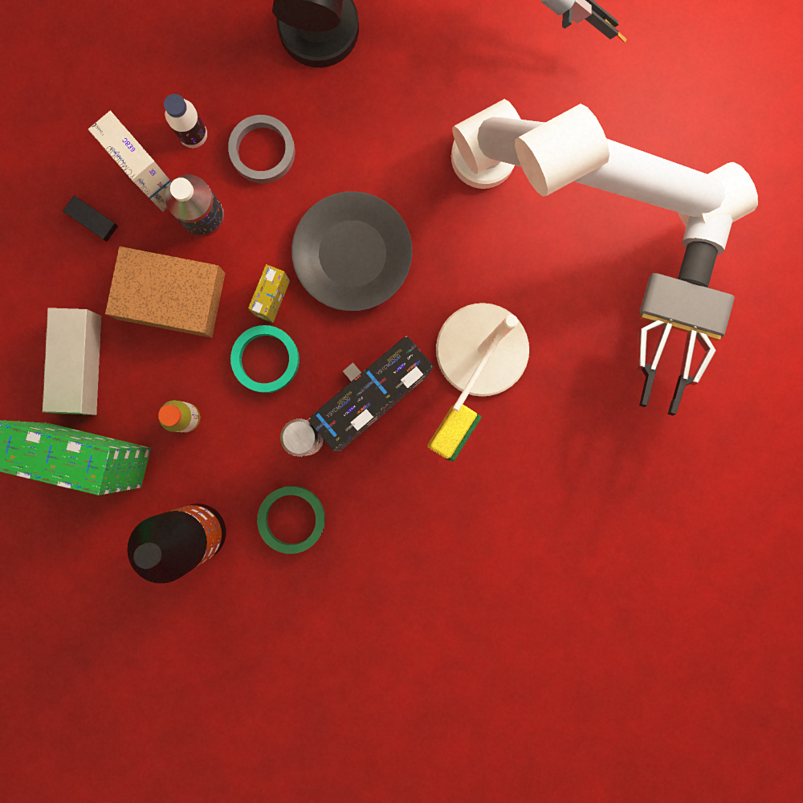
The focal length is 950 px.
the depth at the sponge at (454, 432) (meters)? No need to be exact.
I'd say 1.2 meters.
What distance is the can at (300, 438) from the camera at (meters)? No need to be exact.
Roughly 1.3 meters from the viewpoint.
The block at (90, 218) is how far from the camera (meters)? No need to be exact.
I'd say 1.5 meters.
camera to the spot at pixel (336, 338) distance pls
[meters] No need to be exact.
Depth: 1.5 meters.
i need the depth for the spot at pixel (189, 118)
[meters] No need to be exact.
1.4 meters from the camera.
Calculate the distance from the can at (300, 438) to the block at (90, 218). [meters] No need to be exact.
Around 0.5 meters, point to point.
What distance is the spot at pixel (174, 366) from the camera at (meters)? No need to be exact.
Depth: 1.5 meters.
